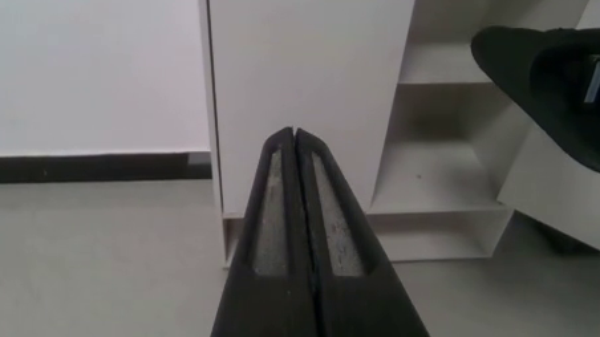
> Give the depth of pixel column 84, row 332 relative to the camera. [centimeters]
approximately 64 centimeters
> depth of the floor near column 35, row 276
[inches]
approximately 27 inches
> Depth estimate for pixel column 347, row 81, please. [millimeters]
approximately 554 millimeters
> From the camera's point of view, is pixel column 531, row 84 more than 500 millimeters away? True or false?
false
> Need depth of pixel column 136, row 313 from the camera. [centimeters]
approximately 67 centimeters
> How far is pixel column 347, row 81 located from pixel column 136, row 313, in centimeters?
approximately 49 centimeters
